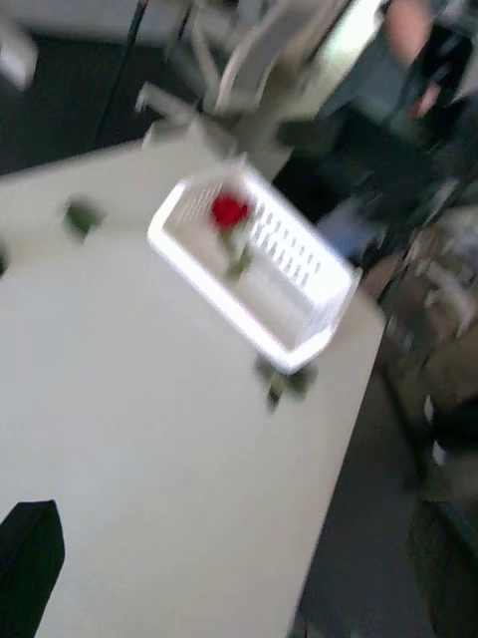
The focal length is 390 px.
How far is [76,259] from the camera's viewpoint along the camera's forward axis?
60.7 centimetres

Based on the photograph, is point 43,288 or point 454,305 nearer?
point 43,288

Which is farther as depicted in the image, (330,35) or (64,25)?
(330,35)

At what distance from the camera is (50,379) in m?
0.49

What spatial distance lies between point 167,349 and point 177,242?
0.23 meters

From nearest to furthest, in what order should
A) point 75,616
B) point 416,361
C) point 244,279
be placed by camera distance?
1. point 75,616
2. point 244,279
3. point 416,361

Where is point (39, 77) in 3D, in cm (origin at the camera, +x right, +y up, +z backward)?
(-106.2, 130.2, -207.4)

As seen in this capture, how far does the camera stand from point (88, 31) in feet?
8.00

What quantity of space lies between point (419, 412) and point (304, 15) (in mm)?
2264

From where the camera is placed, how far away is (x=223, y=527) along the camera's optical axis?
1.669ft

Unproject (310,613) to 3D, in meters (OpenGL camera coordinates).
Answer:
(0.250, -1.007, -1.320)

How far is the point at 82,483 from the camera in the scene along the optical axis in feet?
1.46

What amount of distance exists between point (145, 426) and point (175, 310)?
21.3cm

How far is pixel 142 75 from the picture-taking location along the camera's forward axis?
2.73 metres

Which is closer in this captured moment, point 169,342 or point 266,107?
point 169,342

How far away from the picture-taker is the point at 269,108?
4029 millimetres

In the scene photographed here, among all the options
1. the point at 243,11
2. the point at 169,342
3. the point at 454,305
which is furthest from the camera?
the point at 454,305

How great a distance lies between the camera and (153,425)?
53.1 centimetres

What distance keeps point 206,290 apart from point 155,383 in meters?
0.21

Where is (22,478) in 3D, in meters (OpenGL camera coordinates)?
(-0.230, -0.171, -0.415)

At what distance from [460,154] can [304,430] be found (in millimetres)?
513

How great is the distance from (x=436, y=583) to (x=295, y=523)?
1.768 ft

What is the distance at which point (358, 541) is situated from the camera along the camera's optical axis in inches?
62.41
